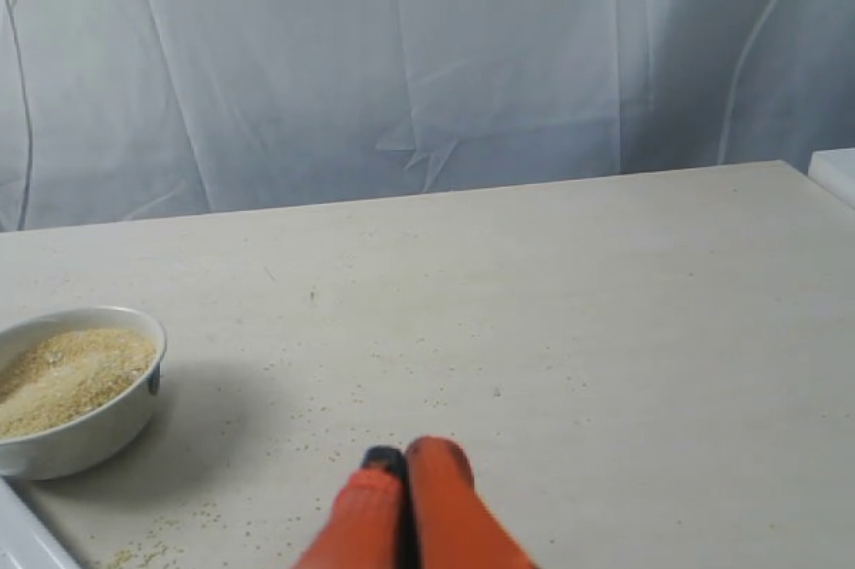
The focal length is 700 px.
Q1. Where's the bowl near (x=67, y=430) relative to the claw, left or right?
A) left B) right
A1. A

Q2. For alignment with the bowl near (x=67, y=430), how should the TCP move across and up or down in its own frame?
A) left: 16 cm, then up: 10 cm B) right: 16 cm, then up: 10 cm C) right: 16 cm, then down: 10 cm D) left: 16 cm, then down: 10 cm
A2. D

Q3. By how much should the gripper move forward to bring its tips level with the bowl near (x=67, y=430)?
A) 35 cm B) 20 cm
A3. B

